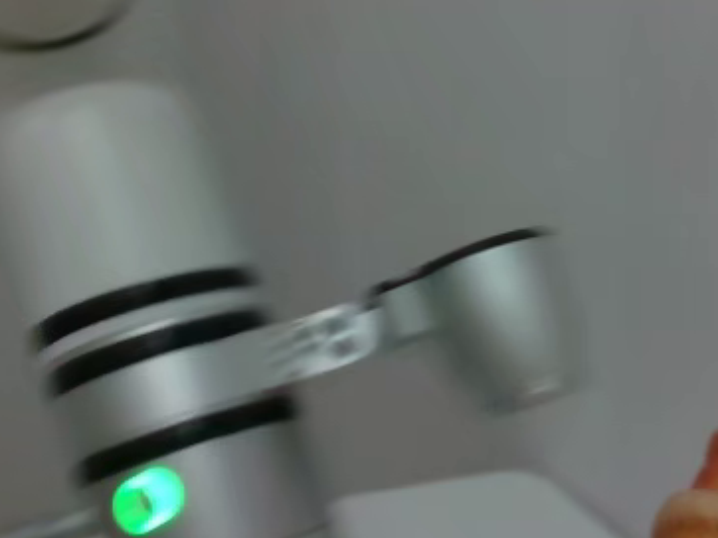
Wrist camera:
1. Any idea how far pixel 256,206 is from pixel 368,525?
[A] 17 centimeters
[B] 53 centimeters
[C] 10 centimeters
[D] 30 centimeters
[D] 30 centimeters
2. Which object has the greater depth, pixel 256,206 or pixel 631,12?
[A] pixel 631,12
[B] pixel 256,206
[B] pixel 256,206
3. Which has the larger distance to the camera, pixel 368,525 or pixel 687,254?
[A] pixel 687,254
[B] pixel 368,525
[B] pixel 368,525
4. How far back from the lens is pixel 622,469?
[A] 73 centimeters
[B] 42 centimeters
[A] 73 centimeters
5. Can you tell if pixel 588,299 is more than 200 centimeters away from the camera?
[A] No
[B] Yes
[A] No
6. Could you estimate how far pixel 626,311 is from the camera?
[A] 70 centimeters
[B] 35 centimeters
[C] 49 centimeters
[A] 70 centimeters
